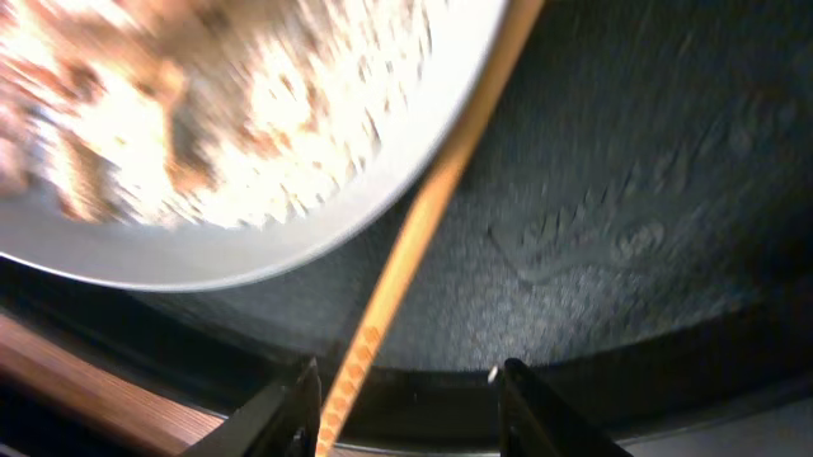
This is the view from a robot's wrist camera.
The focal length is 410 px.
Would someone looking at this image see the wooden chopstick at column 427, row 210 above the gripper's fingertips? Yes
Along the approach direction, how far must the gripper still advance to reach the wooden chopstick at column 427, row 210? Approx. 1.3 inches
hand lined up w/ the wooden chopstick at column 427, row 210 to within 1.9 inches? Yes
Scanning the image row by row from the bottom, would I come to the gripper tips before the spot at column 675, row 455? No
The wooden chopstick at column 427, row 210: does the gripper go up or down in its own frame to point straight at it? Up
